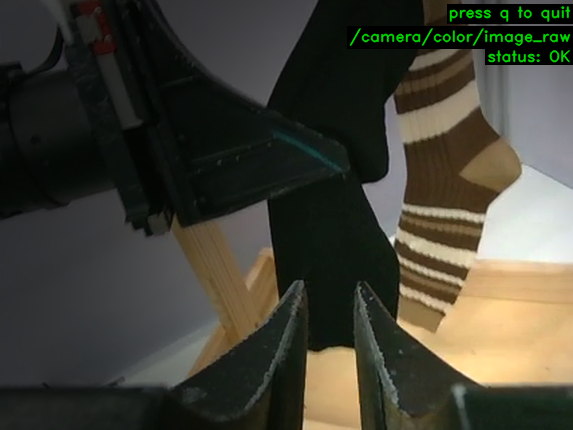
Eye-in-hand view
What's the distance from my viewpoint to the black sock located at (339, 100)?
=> 26.3cm.
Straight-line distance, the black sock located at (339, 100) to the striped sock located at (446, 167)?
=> 17.5cm.
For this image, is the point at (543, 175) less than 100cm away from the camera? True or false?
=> True.
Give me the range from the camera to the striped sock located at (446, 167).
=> 40.5cm.
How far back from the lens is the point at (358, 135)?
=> 26.9cm.
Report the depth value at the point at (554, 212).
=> 66.0cm.
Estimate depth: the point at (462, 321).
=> 56.2cm.
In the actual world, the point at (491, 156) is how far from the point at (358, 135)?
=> 18.4cm.
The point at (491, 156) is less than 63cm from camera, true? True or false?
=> True.
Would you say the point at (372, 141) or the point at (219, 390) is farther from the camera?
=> The point at (372, 141).
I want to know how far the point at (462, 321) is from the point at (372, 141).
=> 36.0cm.
